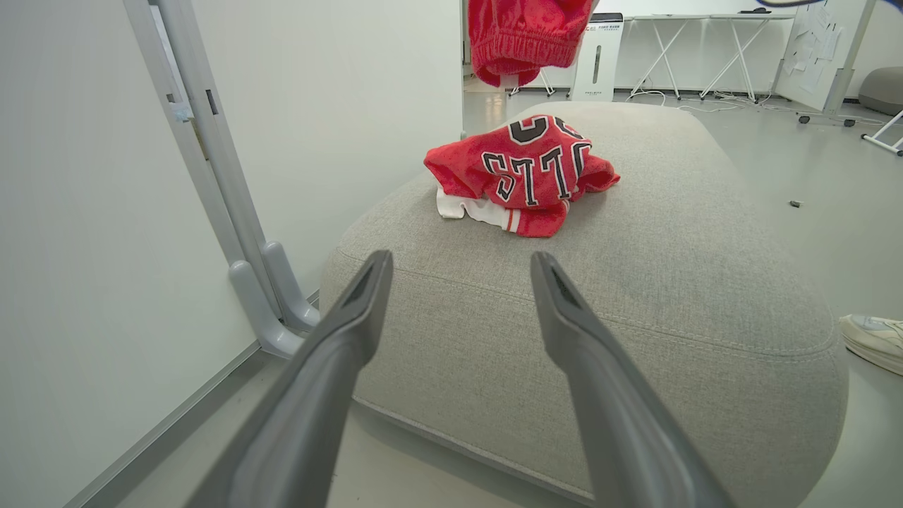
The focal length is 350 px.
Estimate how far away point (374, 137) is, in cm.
82.3
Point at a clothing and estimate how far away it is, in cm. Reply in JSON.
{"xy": [522, 168], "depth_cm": 34.6}
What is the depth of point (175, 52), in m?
0.428
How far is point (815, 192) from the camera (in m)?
1.260
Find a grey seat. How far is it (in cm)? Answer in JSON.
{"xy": [700, 295], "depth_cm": 28.2}
